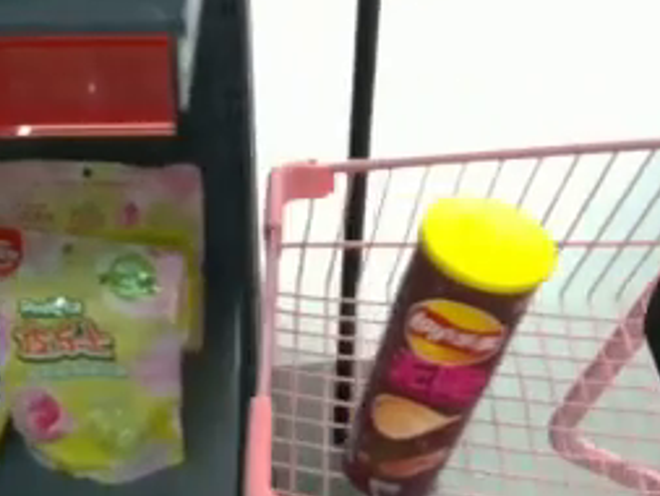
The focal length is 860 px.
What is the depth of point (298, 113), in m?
2.040
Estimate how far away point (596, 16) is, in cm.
239.7
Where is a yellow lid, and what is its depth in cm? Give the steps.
Location: (486, 241)
Edges: (423, 246), (554, 246)
Span in the image = 554 - 423 = 131 px
True span ≈ 6.7 cm
Depth = focal length * true span / span in the image = 860 * 6.7 / 131 = 44.0 cm
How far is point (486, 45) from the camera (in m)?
2.311
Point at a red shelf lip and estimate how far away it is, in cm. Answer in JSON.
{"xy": [56, 84], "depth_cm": 35.9}
